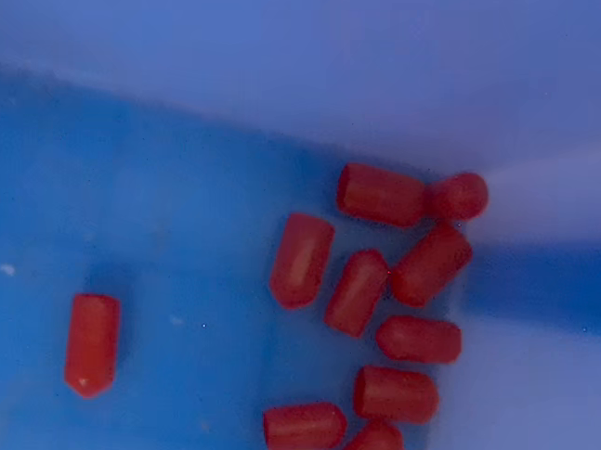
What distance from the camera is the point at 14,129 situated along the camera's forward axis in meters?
0.131

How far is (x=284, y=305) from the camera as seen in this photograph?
14.0 cm

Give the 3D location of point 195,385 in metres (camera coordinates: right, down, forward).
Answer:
(-0.024, 0.034, 0.138)

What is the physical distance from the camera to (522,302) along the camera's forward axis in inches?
5.07

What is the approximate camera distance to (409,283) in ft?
0.468

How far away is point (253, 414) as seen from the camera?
0.140m

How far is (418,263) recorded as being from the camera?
0.143 m

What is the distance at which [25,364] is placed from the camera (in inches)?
5.14

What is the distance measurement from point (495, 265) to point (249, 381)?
0.060 m

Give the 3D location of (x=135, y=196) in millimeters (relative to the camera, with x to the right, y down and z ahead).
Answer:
(-37, -6, 136)

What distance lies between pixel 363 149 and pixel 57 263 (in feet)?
0.235

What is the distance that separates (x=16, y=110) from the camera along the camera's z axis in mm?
131

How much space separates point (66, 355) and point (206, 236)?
0.039 m

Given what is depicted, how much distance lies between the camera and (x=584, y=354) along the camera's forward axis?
0.112 m

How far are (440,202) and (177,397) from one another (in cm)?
7.2

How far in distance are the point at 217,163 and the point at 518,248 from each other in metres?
0.067

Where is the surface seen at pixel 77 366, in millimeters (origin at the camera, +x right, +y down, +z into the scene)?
(-47, 28, 127)
